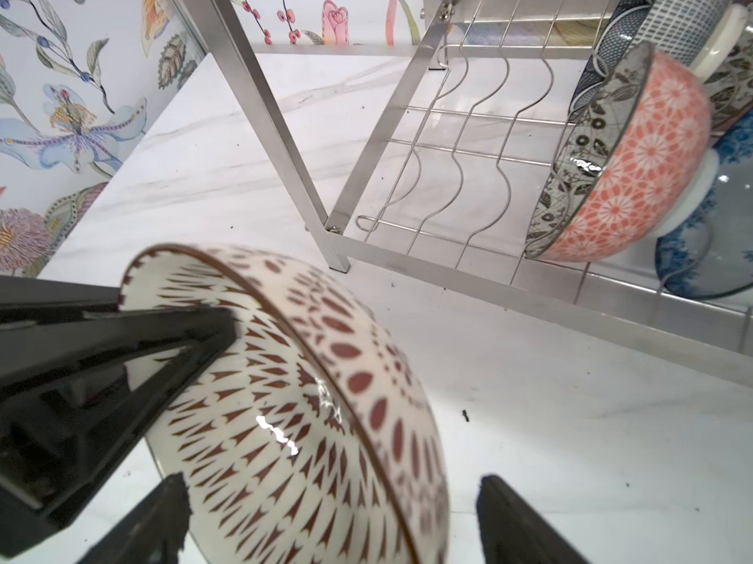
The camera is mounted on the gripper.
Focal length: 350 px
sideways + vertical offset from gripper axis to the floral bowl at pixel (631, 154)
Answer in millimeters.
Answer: right 141 / up 70
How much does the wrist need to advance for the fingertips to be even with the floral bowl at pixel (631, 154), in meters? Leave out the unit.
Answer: 0.107
